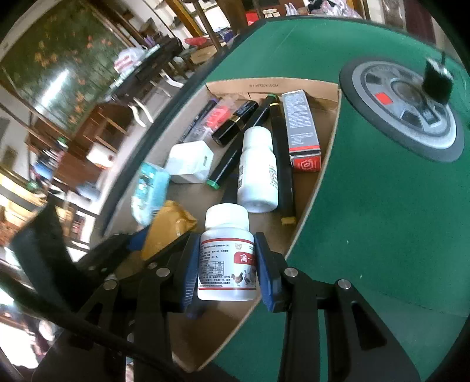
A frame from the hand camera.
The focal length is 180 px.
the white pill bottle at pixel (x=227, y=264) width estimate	1.3 inches.
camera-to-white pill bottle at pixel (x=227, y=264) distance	3.8 inches.
